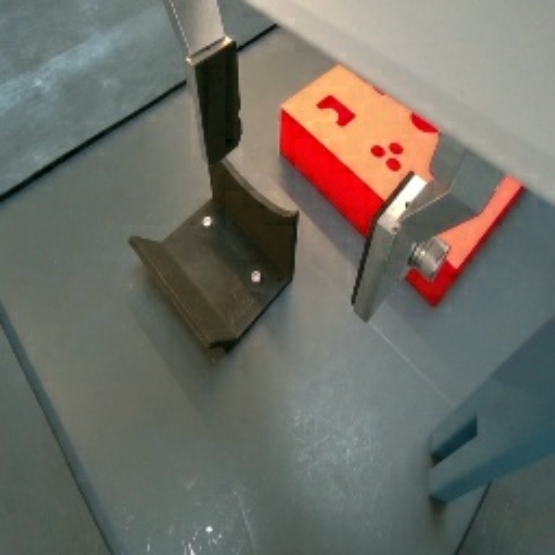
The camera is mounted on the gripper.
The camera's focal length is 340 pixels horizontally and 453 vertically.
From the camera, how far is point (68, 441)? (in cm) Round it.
~28 cm

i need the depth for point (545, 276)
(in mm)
~349 mm

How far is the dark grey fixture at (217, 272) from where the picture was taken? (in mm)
~339 mm

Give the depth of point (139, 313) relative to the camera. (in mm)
~326 mm

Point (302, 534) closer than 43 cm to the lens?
yes

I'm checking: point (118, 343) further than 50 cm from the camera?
no

